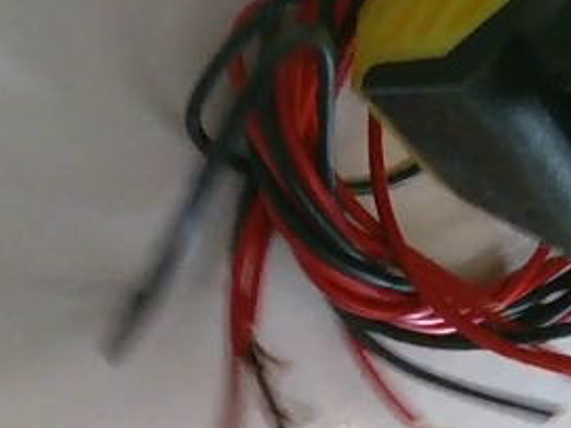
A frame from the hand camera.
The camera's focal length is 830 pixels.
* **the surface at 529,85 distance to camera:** 11.3 cm
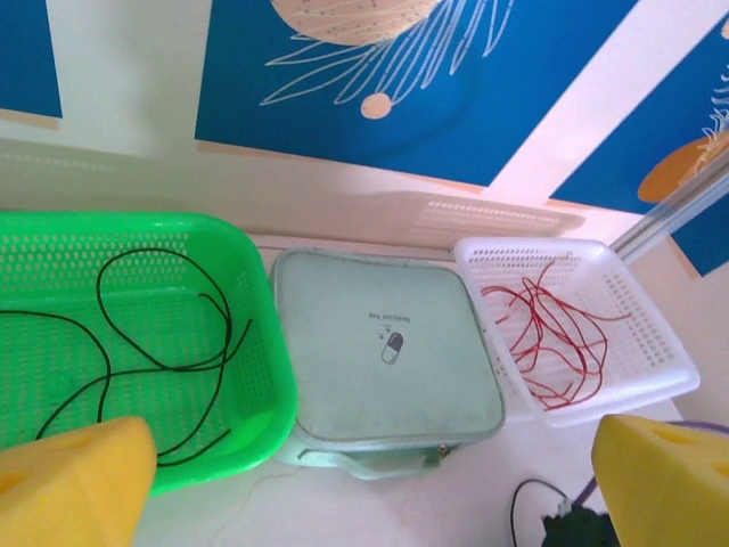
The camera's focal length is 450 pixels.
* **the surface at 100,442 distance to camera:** 7.9 cm
